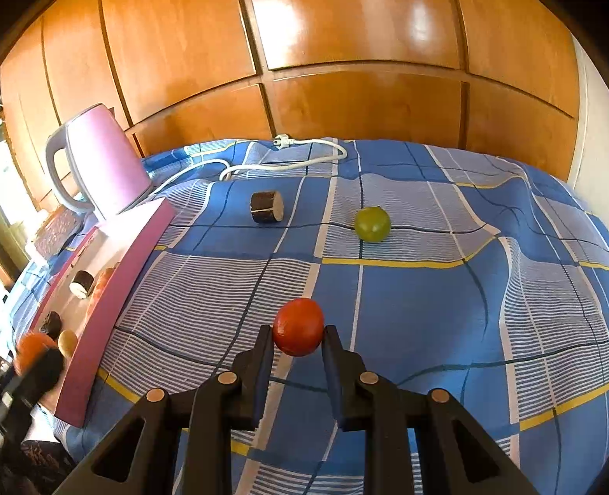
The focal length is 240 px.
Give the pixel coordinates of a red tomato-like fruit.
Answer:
(298, 327)

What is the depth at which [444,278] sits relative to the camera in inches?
6.62

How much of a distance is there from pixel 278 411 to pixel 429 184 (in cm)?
30.4

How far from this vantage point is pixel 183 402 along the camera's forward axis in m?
0.060

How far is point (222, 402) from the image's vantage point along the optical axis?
0.061m

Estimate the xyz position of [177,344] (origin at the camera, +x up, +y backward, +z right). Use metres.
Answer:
(-0.072, -0.151, -0.096)

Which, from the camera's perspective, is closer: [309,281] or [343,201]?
[309,281]

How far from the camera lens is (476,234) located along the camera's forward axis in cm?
19.8

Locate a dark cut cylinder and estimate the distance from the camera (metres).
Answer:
(266, 206), 0.240 metres

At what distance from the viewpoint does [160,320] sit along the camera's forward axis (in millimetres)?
170

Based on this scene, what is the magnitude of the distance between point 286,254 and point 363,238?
2.79 inches

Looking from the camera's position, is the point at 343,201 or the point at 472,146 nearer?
the point at 343,201

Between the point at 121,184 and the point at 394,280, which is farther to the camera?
the point at 121,184

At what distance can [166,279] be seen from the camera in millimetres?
209

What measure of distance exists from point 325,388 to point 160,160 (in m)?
0.599

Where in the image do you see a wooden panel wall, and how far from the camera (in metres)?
(341, 74), 0.353 metres

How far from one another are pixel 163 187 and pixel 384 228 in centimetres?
42.3

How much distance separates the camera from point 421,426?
0.057 m

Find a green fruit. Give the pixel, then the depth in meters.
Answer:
(372, 224), 0.200 meters

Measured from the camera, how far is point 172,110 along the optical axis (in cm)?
42.8

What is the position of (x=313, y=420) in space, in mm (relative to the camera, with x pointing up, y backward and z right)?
(-93, -104, 6)
